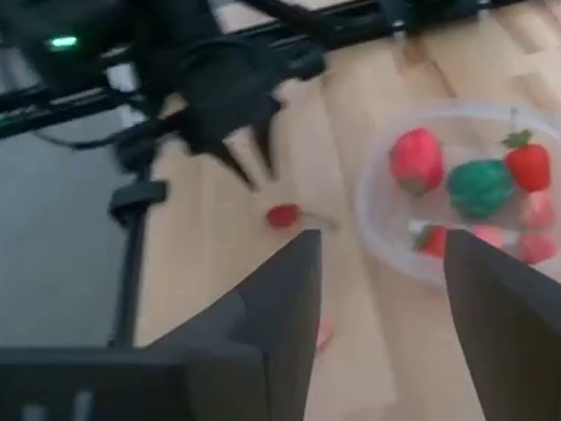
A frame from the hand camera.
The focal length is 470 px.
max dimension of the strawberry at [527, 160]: 51 millimetres
